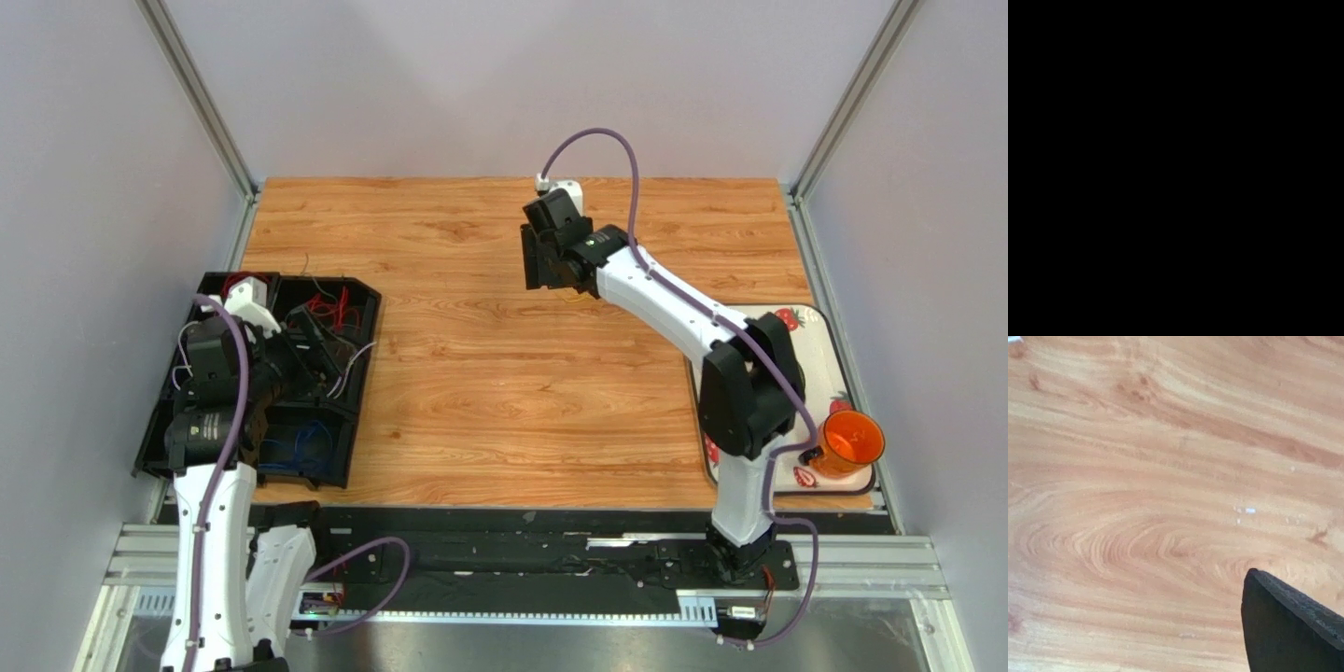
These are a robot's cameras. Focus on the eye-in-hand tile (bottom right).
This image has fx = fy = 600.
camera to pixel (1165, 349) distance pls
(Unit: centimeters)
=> Approx. 41.0 cm
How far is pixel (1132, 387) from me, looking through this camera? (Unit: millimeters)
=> Approx. 394 mm
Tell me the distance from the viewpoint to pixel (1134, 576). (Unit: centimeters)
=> Approx. 39.2 cm
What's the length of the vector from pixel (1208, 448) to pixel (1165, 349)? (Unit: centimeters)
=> Approx. 7.5 cm
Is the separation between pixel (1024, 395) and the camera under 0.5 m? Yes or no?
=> Yes
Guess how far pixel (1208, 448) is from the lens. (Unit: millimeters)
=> Approx. 431 mm
